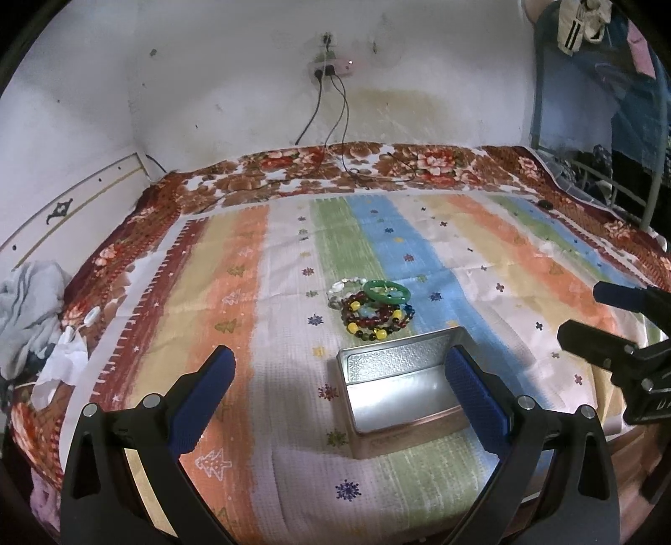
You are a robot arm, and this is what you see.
pixel (163, 350) z-depth	305mm
pixel (500, 403) z-depth	64mm
pixel (418, 312) z-depth	371mm
pixel (327, 331) z-depth	345mm
pixel (440, 183) z-depth	874mm
pixel (429, 180) z-depth	887mm
distance between pixel (193, 104) and pixel (440, 183)	1120mm
